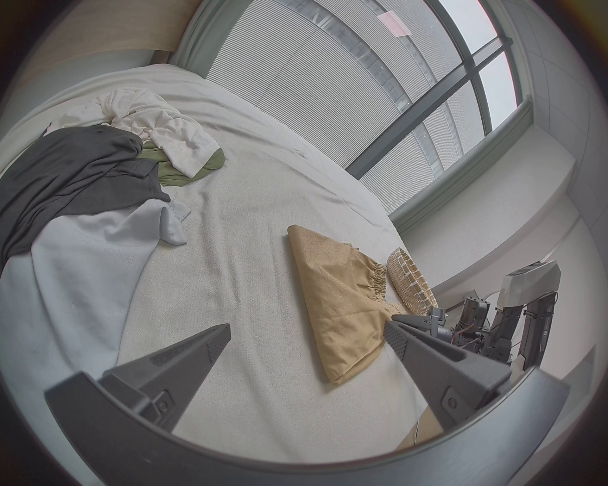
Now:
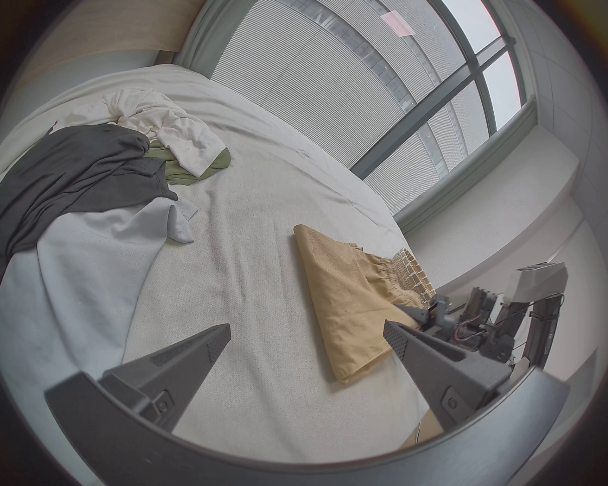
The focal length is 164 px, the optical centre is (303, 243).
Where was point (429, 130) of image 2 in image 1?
[424, 130]
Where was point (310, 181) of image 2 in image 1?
[305, 181]
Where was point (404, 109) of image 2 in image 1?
[400, 108]
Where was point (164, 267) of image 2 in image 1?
[156, 270]
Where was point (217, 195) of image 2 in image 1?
[210, 196]
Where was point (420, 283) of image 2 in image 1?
[415, 282]
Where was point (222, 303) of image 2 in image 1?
[215, 306]
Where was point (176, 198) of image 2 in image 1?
[168, 200]
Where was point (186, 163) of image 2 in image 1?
[179, 163]
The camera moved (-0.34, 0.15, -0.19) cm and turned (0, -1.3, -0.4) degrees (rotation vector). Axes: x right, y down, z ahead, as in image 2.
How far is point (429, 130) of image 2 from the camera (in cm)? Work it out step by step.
In image 1: (424, 130)
Lens distortion: too large to triangulate
Estimated depth: about 101.6 cm
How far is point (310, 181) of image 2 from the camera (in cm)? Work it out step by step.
In image 1: (305, 181)
Lens distortion: small
With the camera's turn undone = (305, 181) rotated by (0, 1.3, 0.4) degrees = (309, 181)
Disparity in x = 309 - 310 = -1 px, too small to triangulate
Estimated depth: about 50.8 cm
